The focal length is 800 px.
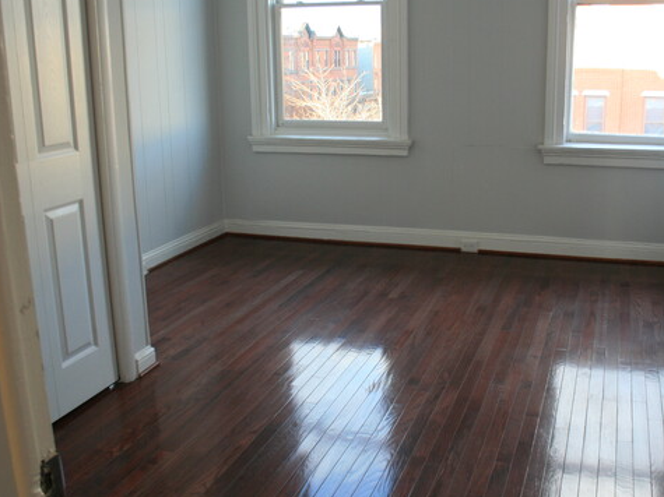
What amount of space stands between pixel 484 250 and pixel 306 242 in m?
1.30

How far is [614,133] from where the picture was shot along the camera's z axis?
5106 millimetres

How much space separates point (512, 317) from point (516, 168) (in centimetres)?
143

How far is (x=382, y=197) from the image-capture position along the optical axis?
569cm

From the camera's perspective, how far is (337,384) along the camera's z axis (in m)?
3.43

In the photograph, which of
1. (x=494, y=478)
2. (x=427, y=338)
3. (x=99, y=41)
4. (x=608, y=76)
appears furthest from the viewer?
(x=608, y=76)

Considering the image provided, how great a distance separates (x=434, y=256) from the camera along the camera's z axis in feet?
17.9

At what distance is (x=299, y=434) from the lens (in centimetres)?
299

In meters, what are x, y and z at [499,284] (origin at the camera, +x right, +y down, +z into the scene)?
(1.01, 0.21, 4.80)

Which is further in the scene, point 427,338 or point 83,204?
point 427,338

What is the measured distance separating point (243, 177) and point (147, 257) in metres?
1.13

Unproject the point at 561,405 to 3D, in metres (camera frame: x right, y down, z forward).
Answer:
(0.92, 0.63, 3.17)

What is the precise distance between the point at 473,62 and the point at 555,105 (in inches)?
23.9

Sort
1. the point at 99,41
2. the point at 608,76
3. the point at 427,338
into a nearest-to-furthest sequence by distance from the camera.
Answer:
the point at 99,41, the point at 427,338, the point at 608,76

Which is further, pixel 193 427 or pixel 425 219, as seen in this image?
pixel 425 219

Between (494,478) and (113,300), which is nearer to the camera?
(494,478)

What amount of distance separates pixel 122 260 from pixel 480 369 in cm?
162

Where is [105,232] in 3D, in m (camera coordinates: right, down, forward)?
(-0.92, -0.06, 3.32)

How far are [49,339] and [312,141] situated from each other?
3051mm

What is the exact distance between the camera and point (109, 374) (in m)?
3.41

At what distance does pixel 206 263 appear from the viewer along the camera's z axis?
5.39m

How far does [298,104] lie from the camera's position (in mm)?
5818

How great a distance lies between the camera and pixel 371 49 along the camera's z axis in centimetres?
552
